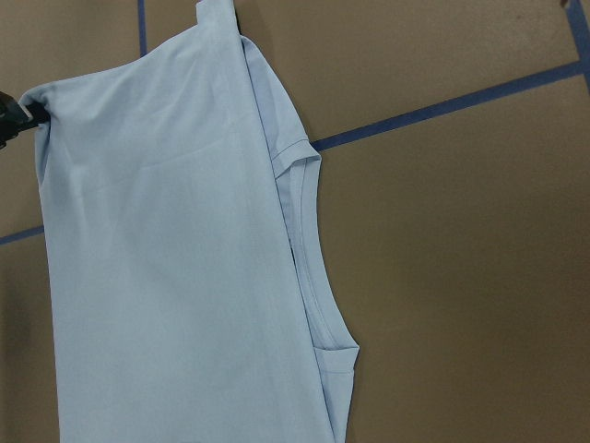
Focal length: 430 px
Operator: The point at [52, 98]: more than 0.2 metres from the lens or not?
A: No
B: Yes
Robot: B
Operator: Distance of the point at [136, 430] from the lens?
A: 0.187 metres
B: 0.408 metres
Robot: B
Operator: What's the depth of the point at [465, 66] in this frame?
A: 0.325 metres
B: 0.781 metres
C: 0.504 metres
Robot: A
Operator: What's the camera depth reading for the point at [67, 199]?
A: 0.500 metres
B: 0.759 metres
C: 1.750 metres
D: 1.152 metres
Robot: A
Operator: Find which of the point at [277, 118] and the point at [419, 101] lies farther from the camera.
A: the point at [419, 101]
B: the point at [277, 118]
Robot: B
